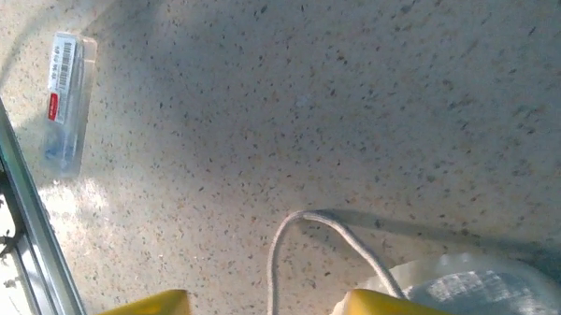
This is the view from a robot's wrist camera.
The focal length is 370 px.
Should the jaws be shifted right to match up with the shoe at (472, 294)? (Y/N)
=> Y.
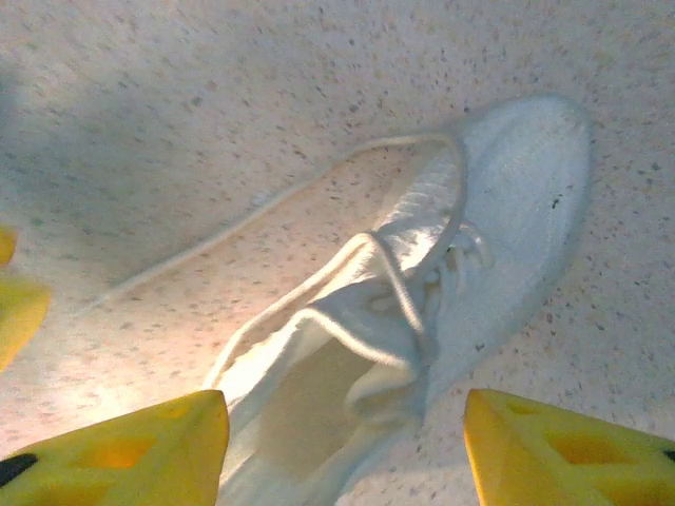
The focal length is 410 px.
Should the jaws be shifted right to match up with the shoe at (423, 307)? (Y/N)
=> Y.
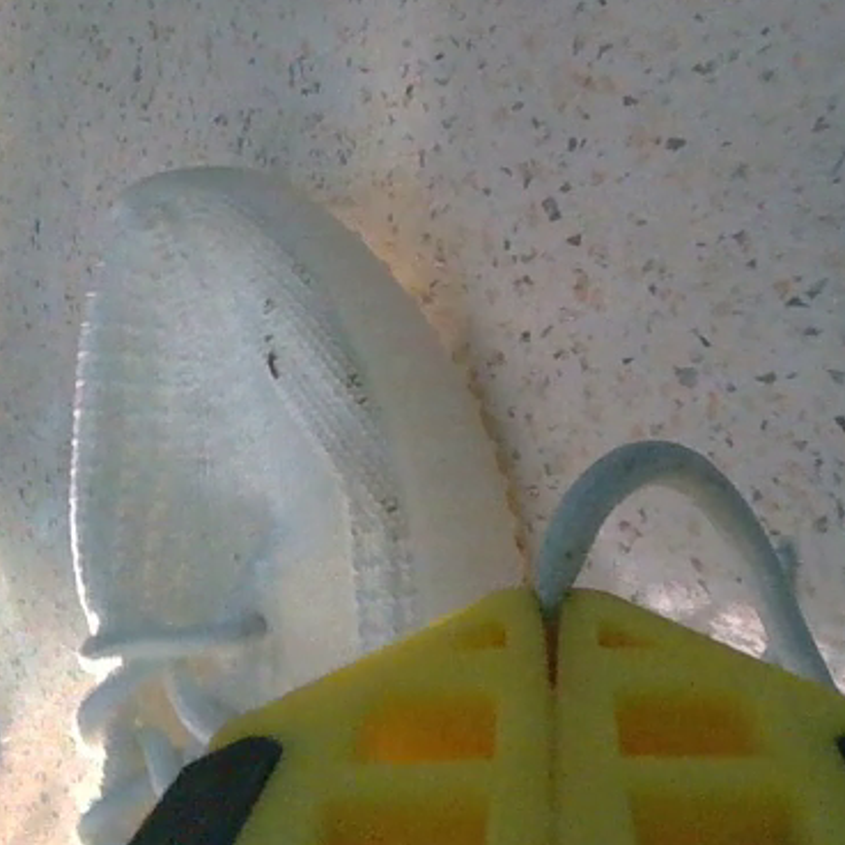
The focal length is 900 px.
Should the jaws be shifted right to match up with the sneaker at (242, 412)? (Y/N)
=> N.
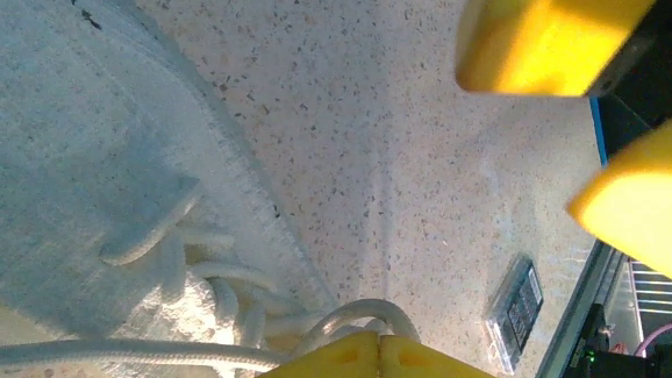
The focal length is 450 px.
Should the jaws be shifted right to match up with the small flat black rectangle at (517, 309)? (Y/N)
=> Y.
